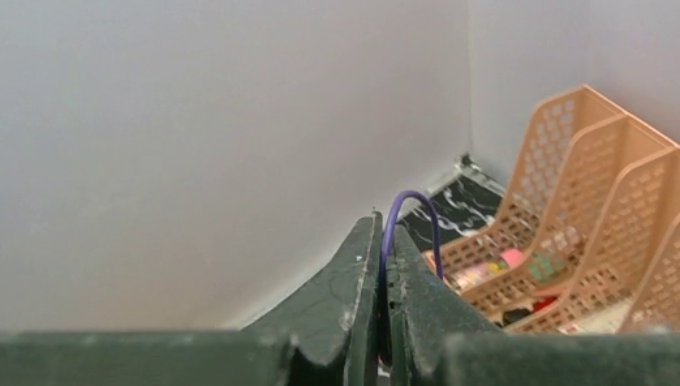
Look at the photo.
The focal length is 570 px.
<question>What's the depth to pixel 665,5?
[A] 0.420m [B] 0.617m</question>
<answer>B</answer>
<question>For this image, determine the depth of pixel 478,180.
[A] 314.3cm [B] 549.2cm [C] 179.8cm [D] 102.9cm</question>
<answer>D</answer>
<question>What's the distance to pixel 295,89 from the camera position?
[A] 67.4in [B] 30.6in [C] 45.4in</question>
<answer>B</answer>
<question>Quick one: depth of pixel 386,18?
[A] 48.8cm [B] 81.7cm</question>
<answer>B</answer>
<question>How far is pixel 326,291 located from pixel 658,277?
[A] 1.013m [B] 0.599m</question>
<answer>B</answer>
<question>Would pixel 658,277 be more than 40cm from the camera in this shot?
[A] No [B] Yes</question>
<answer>B</answer>
